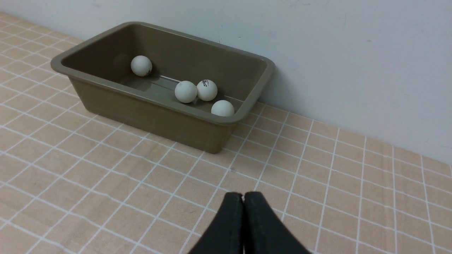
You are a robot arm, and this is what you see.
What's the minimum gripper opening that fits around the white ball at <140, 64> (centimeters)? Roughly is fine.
4 cm.
